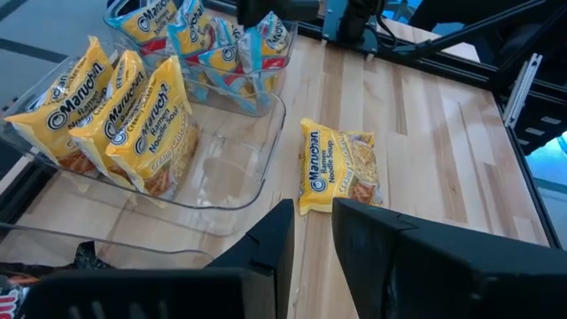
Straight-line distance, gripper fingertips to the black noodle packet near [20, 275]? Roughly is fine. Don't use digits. twenty-six centimetres
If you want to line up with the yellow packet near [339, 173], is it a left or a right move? right
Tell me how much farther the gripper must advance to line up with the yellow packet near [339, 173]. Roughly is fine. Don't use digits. twenty-eight centimetres
